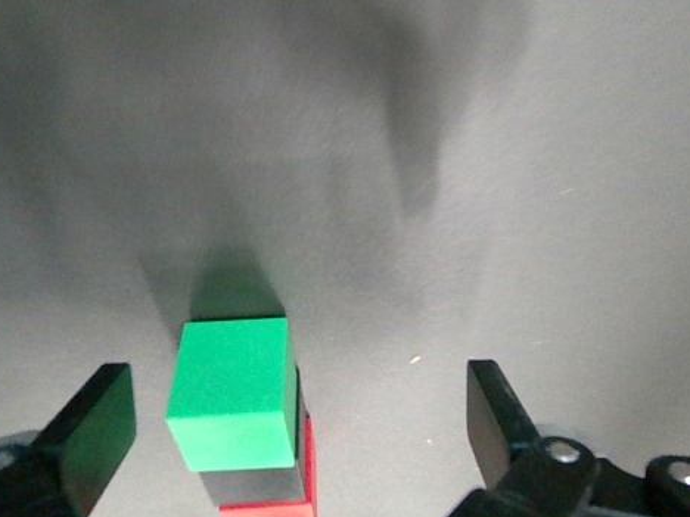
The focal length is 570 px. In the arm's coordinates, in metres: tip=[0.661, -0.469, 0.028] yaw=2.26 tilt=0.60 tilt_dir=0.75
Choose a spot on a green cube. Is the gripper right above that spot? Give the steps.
Green cube: pixel (230, 391)
Spot straight below the gripper: (301, 304)
Offset right in the picture ≈ -0.021 m
Offset up in the picture ≈ 0.002 m
Picture right, in the arm's axes = (cos(yaw), sin(yaw)) = (cos(2.26), sin(2.26)) = (-0.636, 0.772)
Picture up, in the arm's axes = (-sin(yaw), cos(yaw)) = (-0.772, -0.636)
Move = offset right · picture right + offset up · picture up = -0.021 · (-0.636, 0.772) + 0.002 · (-0.772, -0.636) = (0.012, -0.017) m
Goal = tip + move = (0.661, -0.469) + (0.012, -0.017) = (0.673, -0.486) m
Length of the move = √(0.012² + (-0.017)²) = 0.021 m
Lined up (within 0.02 m)? 0.021 ≥ 0.02, so no
